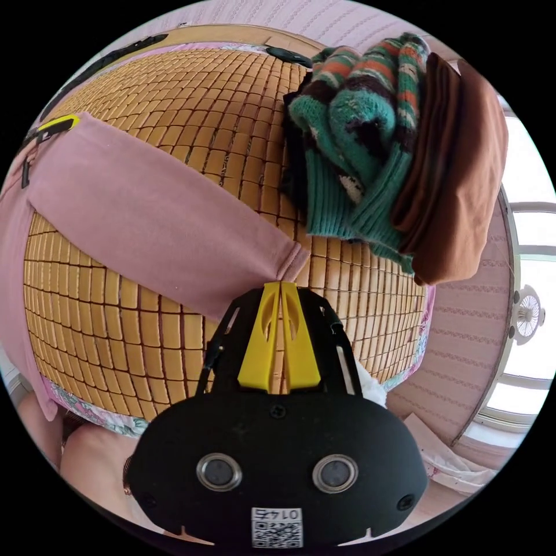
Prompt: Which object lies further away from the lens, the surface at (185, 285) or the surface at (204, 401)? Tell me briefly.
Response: I'd go with the surface at (185, 285).

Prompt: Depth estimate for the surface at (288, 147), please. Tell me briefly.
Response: About 6.8 inches from the camera.

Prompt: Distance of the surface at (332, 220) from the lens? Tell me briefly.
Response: Approximately 6.2 inches.

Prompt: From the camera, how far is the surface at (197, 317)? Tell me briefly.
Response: About 6.0 inches from the camera.

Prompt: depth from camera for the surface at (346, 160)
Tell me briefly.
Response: I'd say 4.5 inches.

